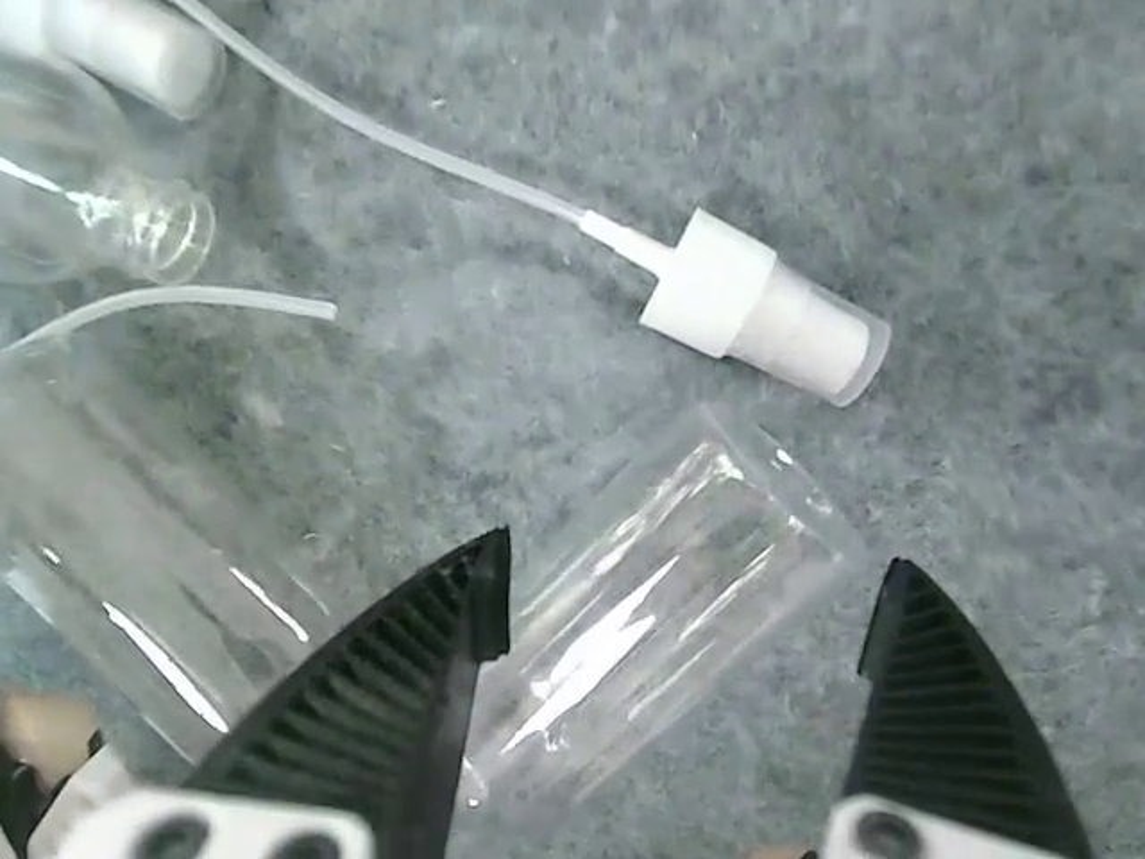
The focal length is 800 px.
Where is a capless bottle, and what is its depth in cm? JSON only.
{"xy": [678, 598], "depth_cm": 17.6}
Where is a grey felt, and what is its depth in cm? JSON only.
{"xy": [1002, 161], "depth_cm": 14.6}
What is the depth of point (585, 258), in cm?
16.0
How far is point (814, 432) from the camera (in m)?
0.16
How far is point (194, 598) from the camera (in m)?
0.19
